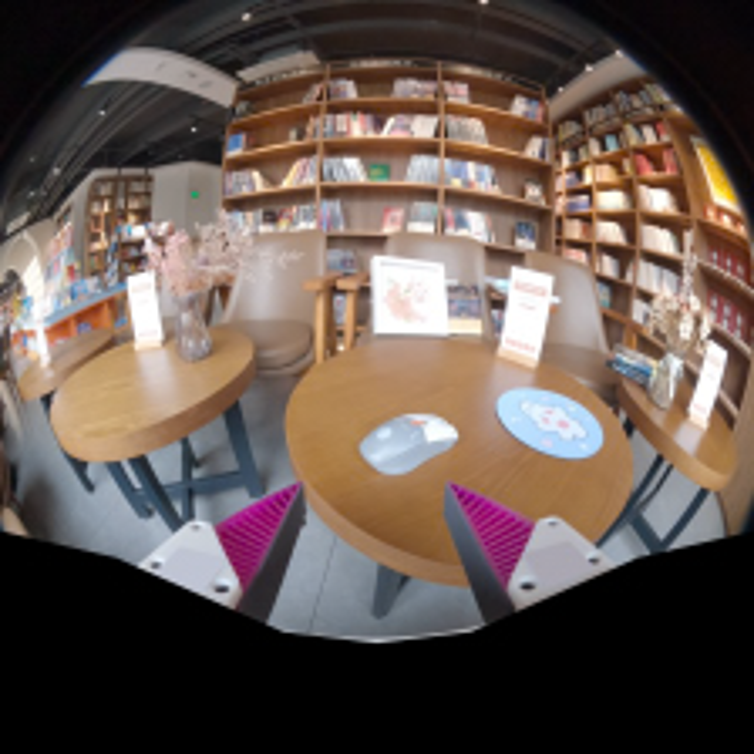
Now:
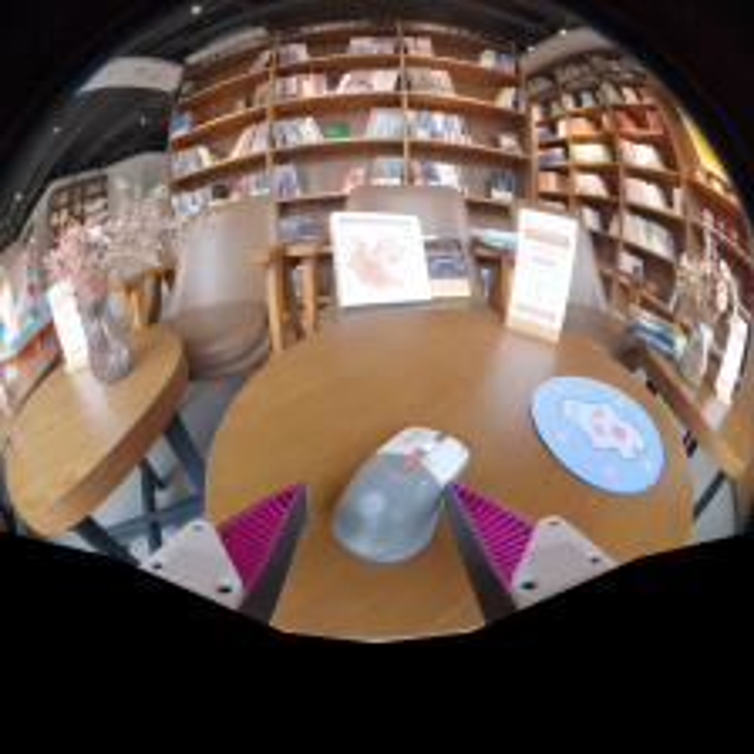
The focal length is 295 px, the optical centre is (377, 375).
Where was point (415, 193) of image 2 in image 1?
[443, 242]
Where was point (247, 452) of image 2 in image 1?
[313, 406]
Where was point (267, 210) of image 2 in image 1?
[318, 244]
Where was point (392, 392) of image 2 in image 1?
[406, 385]
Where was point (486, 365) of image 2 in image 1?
[473, 377]
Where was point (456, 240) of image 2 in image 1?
[474, 286]
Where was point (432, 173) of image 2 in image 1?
[463, 220]
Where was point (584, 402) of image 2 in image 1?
[540, 404]
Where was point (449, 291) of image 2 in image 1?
[464, 328]
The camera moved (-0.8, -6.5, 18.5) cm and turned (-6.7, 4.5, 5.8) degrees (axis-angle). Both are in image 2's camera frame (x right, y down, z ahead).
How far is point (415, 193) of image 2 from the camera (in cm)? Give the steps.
Same point in image 1: (443, 242)
Lens distortion: too large to triangulate
Estimated depth ≈ 92.8 cm
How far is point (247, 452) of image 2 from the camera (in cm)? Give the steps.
Same point in image 1: (313, 406)
Lens distortion: too large to triangulate
Estimated depth ≈ 24.9 cm
